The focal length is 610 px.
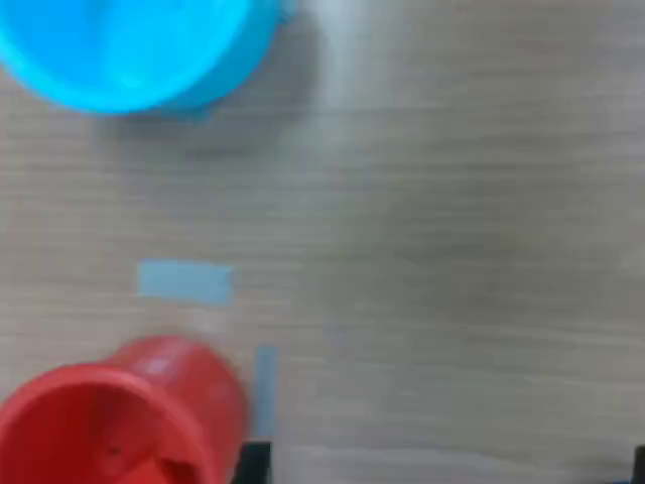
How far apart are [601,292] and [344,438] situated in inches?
5.19

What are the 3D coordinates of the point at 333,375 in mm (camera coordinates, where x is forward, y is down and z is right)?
(286, 61, 5)

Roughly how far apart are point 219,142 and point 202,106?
0.021 metres

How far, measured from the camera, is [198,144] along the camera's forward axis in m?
0.278

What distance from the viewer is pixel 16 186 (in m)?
0.290

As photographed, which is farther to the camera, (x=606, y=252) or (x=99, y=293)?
(x=99, y=293)

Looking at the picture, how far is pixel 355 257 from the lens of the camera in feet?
0.907

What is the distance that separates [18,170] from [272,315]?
13.6 cm

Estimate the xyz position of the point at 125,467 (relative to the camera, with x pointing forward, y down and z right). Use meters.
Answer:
(0.297, 0.107, -0.094)

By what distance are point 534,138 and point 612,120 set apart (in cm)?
3.1

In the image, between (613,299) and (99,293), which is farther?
(99,293)

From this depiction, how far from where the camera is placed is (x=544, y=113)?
0.848ft

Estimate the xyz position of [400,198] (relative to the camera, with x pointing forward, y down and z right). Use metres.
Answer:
(0.270, -0.020, 0.035)

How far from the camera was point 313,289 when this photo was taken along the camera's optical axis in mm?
281

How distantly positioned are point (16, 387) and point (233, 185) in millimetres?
149

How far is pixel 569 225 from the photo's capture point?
0.264 meters

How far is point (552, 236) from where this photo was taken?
0.265 metres

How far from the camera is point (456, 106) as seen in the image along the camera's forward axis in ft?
0.860

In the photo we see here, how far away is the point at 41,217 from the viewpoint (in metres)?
0.291

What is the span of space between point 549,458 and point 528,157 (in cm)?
13.5

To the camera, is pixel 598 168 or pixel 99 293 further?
pixel 99 293
